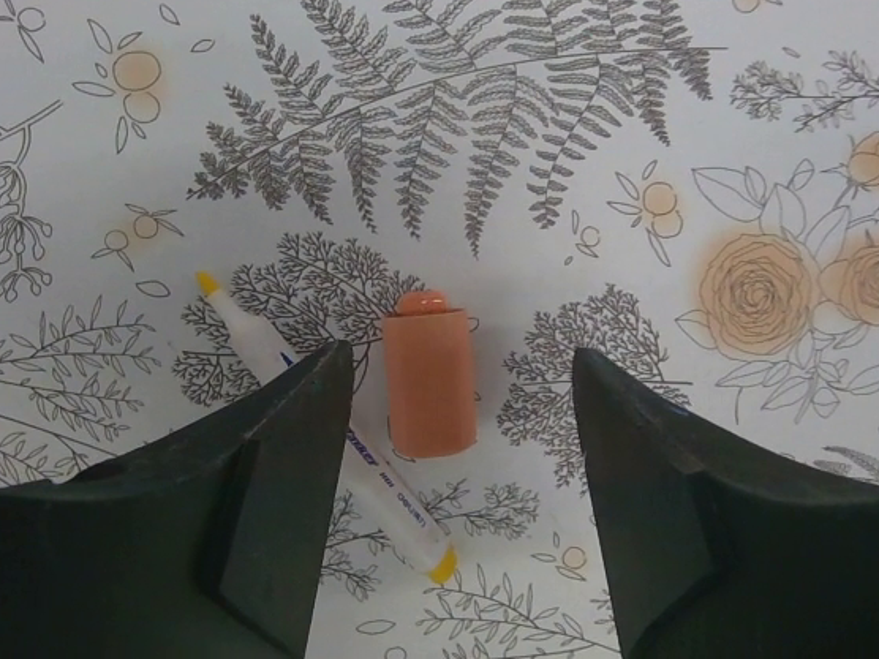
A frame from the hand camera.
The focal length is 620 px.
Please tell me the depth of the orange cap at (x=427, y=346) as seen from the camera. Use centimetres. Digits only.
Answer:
16.6
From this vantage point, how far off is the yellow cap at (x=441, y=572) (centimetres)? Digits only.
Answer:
18.4
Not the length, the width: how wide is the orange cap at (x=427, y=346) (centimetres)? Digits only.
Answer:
2.3
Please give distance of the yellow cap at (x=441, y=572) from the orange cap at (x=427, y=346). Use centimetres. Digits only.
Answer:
7.2
